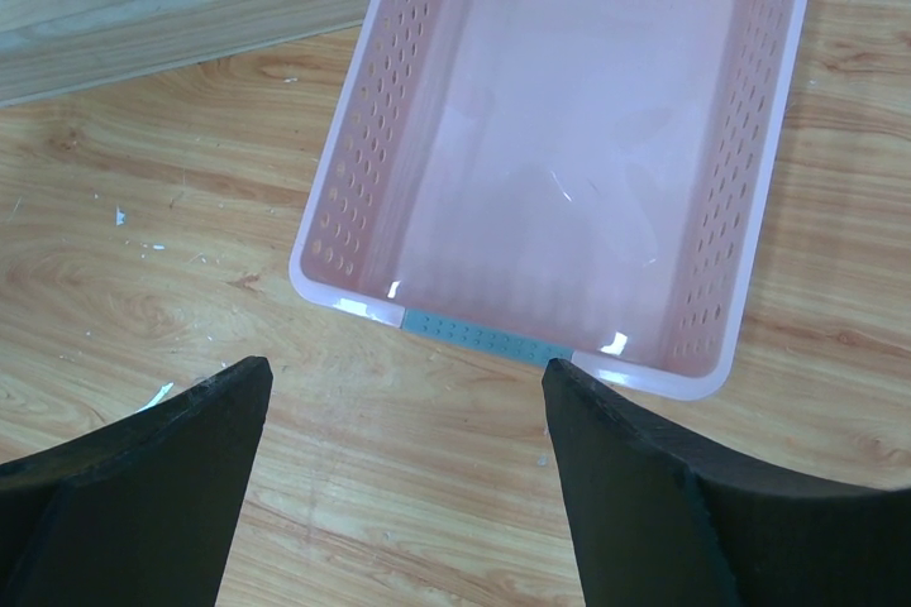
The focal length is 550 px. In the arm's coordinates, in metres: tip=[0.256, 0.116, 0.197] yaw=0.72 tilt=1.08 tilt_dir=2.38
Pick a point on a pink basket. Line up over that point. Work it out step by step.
Pink basket: at (534, 209)
Where the gripper would land: (472, 394)
Offset right in the picture ≈ 0.042 m
Offset up in the picture ≈ 0.113 m
Picture right, in the arm's axes = (cos(yaw), sin(yaw)) = (cos(0.72), sin(0.72)) = (0.752, 0.659)
Picture up, in the arm's axes = (-sin(yaw), cos(yaw)) = (-0.659, 0.752)
Move = offset right × picture right + offset up × picture up = 0.042 × (0.752, 0.659) + 0.113 × (-0.659, 0.752) = (-0.043, 0.113) m
New position = tip + move = (0.256, 0.116) + (-0.043, 0.113) = (0.213, 0.229) m
Length of the move = √((-0.043)² + 0.113²) = 0.121 m
Lined up before moving (within 0.02 m)? 0.121 ≥ 0.02, so no
